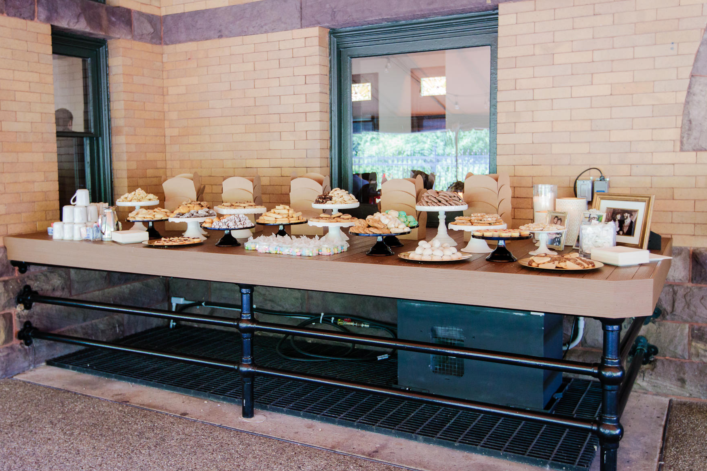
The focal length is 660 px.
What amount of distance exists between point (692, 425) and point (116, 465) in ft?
11.3

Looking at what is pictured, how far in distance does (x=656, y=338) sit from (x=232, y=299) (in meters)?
3.54

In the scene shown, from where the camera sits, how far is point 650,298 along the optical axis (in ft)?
9.91

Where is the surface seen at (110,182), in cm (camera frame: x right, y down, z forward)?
(-226, -49, 611)

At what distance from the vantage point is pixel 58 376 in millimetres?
5094

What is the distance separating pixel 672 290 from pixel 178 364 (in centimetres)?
372

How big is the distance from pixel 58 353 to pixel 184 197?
1681 mm

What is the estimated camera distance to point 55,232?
15.8 ft

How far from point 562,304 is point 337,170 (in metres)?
3.15

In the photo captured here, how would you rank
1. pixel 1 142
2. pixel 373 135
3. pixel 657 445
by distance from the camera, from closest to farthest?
pixel 657 445 < pixel 1 142 < pixel 373 135

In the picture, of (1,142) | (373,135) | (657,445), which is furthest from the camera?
(373,135)

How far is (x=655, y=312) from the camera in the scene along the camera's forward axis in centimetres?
463

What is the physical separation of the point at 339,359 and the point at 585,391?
73.2 inches

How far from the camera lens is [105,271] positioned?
217 inches

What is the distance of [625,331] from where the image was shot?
15.9ft

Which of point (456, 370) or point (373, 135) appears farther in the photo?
point (373, 135)

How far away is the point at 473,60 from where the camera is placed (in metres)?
5.36

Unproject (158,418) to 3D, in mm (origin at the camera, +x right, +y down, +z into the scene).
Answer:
(-1265, 1187, 4257)

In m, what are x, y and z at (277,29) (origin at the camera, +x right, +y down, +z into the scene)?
(-0.66, -1.80, 5.79)

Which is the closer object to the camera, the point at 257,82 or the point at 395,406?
the point at 395,406

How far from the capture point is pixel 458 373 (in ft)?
14.2

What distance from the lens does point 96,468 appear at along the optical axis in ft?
11.6

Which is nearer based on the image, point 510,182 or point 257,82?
point 510,182
